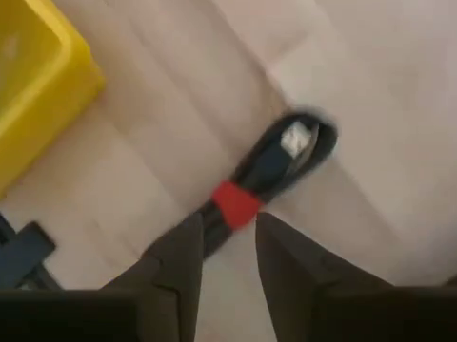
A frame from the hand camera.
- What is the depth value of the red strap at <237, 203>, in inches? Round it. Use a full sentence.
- From the viewpoint of this photo, the red strap at <237, 203> is 7 in away.
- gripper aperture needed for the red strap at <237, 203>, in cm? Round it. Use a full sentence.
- Edge to edge, the red strap at <237, 203> spans 2 cm.
